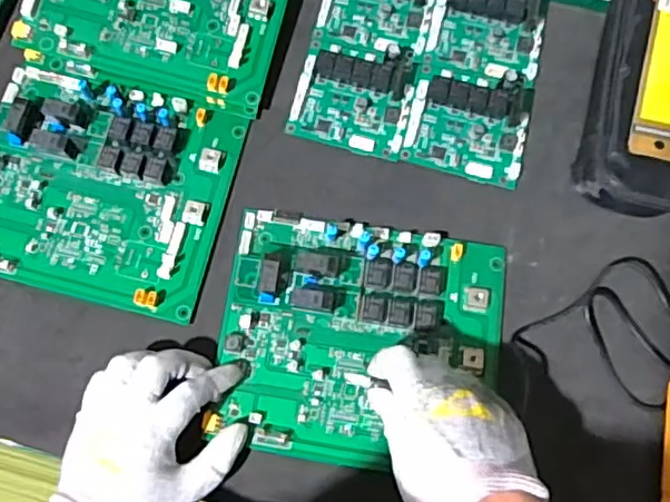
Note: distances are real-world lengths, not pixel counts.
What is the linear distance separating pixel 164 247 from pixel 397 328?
0.18 metres

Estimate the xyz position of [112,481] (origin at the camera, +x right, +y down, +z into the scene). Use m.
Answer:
(-0.142, 0.146, 0.416)

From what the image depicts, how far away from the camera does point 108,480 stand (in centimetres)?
41.6

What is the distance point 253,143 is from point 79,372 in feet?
0.71

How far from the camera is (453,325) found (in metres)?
0.49

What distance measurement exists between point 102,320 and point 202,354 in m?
0.08

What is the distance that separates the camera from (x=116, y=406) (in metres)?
0.43

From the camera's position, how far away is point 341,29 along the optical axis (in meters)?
0.55

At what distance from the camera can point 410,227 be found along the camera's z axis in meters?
0.51

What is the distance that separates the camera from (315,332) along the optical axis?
485 millimetres

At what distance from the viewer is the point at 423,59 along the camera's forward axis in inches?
21.38

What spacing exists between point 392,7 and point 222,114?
17.3 cm

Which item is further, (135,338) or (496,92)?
(496,92)

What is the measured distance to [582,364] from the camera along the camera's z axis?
1.630 feet

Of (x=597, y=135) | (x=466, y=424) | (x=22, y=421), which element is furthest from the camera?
(x=597, y=135)

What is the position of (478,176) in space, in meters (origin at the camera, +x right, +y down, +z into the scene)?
(0.112, -0.060, 0.523)

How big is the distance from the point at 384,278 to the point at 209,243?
0.14 m

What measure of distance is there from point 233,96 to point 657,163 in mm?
324

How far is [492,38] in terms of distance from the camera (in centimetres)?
55.2

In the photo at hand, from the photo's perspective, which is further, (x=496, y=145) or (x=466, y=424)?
(x=496, y=145)

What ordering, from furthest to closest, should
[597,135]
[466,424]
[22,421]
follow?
[597,135], [22,421], [466,424]

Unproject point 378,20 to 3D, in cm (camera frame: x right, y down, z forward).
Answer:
(3.7, -19.7, 54.9)
